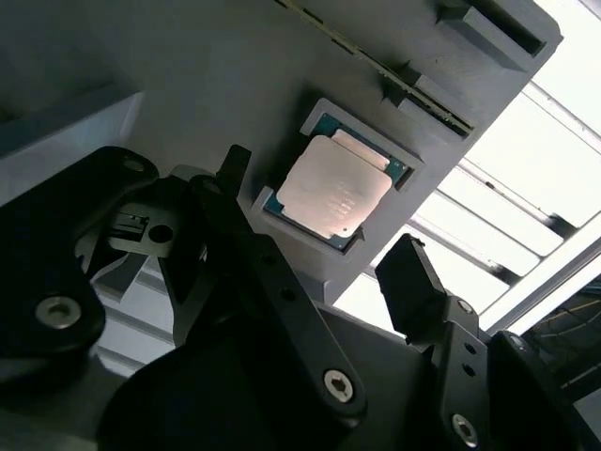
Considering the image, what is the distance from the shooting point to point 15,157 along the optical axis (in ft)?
0.322

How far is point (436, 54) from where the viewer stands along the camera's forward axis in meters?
0.154

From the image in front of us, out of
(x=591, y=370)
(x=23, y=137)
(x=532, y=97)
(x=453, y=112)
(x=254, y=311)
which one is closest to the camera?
(x=254, y=311)

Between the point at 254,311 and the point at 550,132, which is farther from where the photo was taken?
the point at 550,132

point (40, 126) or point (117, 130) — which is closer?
point (40, 126)

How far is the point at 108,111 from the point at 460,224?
0.588 ft

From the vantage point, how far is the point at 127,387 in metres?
0.057

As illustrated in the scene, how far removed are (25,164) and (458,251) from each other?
0.667 feet

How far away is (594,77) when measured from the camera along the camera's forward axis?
0.541 ft

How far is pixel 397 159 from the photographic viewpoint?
0.166m

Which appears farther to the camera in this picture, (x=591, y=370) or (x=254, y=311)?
(x=591, y=370)

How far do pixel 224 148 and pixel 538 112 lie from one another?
14.9cm

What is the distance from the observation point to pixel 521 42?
136 mm

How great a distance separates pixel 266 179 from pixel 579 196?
16.5 cm

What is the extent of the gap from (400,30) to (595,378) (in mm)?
1388

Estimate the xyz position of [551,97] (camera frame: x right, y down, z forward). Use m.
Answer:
(0.116, -0.058, 0.169)

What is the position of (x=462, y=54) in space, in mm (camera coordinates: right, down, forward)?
(68, -71, 154)

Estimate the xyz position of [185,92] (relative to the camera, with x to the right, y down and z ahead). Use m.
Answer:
(-0.051, -0.058, 0.165)

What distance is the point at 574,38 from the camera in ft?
0.515

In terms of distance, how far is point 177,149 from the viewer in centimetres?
17.8

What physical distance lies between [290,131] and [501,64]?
9.3 cm

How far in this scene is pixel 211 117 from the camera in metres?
0.170

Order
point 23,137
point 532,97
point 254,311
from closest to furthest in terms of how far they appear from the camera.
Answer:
point 254,311
point 23,137
point 532,97
